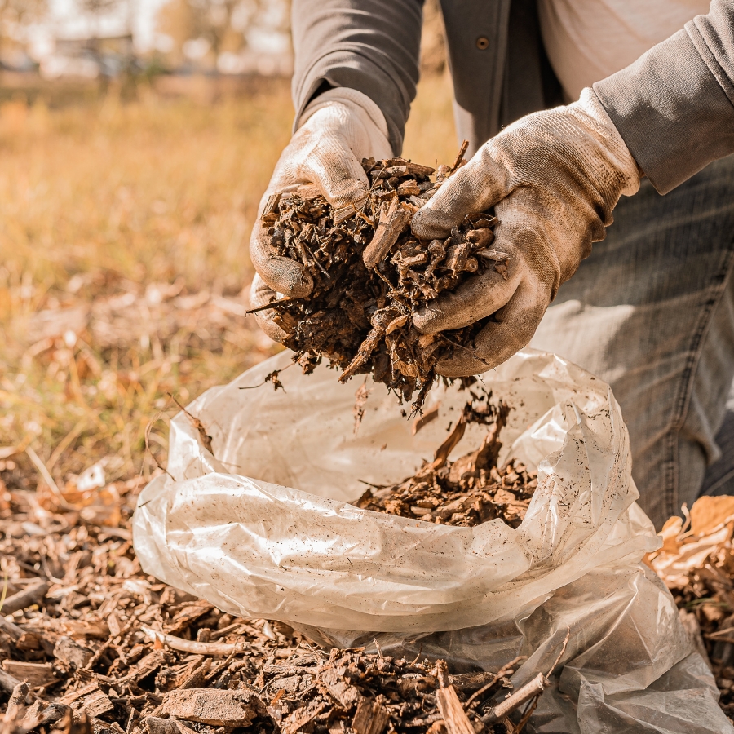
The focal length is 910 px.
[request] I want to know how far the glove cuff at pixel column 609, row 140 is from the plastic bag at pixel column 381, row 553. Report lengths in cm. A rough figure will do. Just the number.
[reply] 31
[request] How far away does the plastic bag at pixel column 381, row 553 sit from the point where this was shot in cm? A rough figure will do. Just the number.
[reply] 59
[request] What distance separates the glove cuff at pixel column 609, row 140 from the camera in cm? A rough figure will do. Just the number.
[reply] 61
